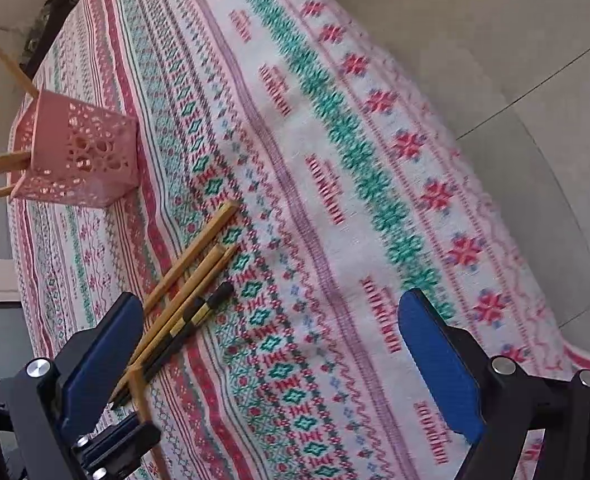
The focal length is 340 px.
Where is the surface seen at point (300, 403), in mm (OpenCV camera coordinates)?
(4, 96, 186)

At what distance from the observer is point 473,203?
0.14 m

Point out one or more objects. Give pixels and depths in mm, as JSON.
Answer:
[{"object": "tiled floor", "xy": [529, 58], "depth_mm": 360}, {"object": "held chopstick", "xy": [165, 476], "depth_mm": 249}, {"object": "holder", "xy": [82, 158], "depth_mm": 222}]

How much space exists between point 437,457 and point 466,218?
4.83 inches

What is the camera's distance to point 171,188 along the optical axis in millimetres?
241

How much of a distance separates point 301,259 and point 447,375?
0.12m

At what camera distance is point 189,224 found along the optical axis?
232mm

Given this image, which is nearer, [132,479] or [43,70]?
[132,479]

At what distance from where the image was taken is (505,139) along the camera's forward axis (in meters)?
0.39

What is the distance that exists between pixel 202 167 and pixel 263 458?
0.20m

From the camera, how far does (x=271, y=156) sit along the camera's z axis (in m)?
0.20

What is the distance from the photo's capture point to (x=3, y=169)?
158mm

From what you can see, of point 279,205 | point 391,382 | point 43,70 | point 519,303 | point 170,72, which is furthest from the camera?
point 43,70

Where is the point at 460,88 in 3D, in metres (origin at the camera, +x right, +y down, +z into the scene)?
(0.243, -0.209, 0.418)

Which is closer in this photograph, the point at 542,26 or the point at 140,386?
the point at 140,386

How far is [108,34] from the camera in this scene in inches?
12.59

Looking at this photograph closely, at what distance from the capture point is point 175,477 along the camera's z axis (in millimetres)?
244

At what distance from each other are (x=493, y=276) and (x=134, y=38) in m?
0.38
